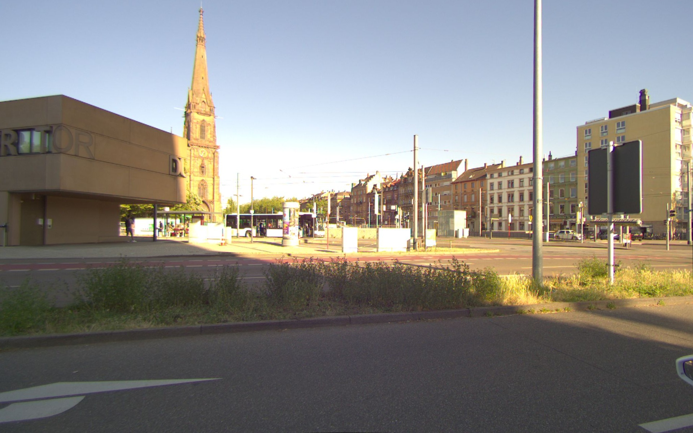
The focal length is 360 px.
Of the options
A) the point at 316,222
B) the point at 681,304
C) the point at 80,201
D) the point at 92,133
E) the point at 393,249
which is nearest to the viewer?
the point at 681,304

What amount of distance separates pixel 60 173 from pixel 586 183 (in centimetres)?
2262

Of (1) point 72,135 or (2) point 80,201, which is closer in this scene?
(1) point 72,135

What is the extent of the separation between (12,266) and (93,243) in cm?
1119

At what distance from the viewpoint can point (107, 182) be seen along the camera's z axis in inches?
812

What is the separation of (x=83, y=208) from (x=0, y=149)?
507cm

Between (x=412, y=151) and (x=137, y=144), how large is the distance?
17.6 m

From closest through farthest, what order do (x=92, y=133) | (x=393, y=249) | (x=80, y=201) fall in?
(x=393, y=249) < (x=92, y=133) < (x=80, y=201)

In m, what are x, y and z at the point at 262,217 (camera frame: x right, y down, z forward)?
(-10.52, -0.24, 43.23)

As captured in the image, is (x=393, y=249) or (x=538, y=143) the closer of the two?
(x=538, y=143)

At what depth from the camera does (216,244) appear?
75.8 feet

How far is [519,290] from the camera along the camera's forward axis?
6589mm

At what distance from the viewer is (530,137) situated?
784 centimetres

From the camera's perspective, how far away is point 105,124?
20.4m

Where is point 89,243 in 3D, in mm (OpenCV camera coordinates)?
(-15497, 1406, 21239)

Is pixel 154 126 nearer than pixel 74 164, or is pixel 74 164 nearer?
pixel 74 164

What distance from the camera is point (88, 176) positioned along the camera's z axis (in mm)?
19434

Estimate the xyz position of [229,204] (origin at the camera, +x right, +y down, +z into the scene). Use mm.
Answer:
(-26277, -2996, 78025)

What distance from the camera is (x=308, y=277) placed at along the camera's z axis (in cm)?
684

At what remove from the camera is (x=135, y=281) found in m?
5.93

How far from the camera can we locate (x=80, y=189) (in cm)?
1905

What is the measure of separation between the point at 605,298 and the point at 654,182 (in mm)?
76578

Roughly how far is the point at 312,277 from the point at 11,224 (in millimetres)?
21225
